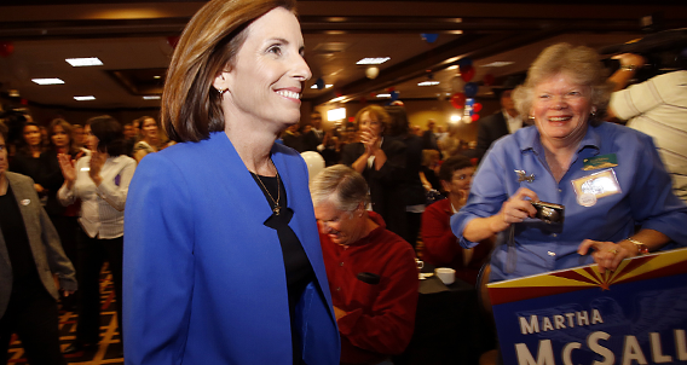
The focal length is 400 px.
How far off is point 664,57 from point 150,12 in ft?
18.6

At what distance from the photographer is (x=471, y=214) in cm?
147

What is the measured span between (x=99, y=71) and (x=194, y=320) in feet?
34.2

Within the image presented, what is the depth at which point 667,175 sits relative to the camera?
4.27ft

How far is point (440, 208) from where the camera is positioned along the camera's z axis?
2676 mm

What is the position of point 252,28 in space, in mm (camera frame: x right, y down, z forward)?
(-185, -312, 814)

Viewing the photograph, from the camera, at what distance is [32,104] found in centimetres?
1316

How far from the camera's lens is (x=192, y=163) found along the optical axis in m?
0.74

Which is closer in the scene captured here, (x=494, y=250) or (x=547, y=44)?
(x=494, y=250)

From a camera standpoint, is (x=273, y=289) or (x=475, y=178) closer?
(x=273, y=289)

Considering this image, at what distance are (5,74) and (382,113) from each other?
9.82 m

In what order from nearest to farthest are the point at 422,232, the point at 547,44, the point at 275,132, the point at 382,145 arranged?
the point at 275,132, the point at 422,232, the point at 382,145, the point at 547,44

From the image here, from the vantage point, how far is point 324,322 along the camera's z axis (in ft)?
3.09

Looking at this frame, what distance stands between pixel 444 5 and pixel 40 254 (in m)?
5.99

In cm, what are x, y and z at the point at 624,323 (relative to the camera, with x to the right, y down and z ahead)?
(74, 37, 108)

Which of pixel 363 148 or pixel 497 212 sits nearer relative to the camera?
pixel 497 212

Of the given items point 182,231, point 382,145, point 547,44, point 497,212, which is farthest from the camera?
point 547,44

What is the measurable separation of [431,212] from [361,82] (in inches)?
408

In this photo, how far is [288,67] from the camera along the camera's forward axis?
0.84m

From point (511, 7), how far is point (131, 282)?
23.1 feet

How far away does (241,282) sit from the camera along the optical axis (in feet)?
2.40

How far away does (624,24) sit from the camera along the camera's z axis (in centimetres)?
667

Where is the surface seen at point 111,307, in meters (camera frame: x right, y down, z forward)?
(-2.35, 1.27, 4.10)
